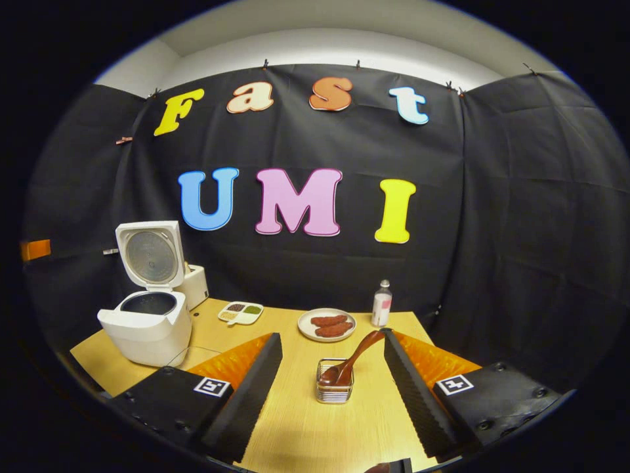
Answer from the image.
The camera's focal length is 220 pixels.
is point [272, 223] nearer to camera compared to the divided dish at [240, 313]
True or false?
false

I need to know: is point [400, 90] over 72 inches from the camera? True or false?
false

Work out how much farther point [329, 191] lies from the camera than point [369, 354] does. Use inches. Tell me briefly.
The front-to-back separation from point [369, 354] back to point [329, 191] is 14 inches.

